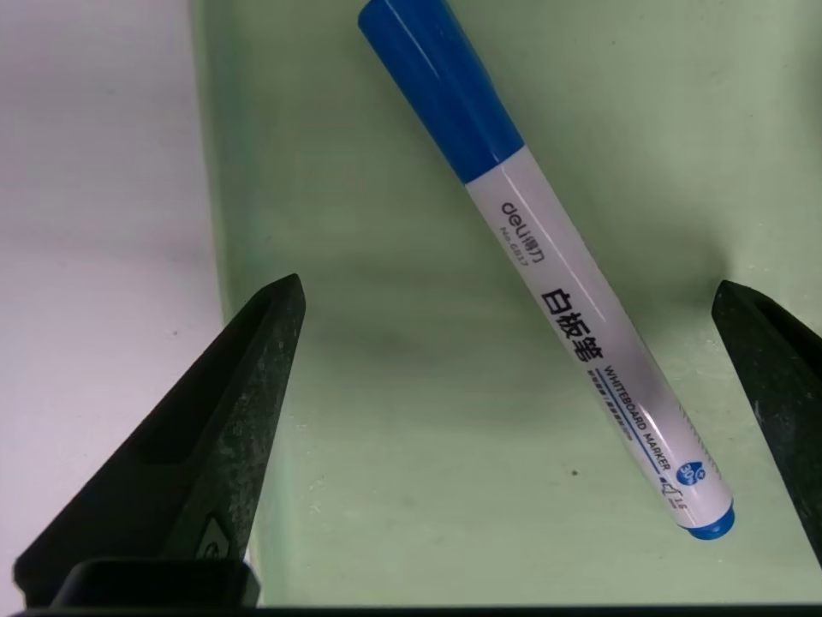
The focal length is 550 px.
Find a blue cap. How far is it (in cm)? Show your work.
Pixel: (413, 32)
Opposite edges: (408, 100), (476, 56)
Size in pixels = √((476 − 408)² + (100 − 56)²) = 81 px
Physical size ≈ 1.6 cm
Depth = focal length × physical size / size in pixels = 550 × 1.6 / 81 = 10.9 cm
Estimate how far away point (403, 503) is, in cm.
16.1
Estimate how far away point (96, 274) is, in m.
0.145
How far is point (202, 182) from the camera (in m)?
0.134
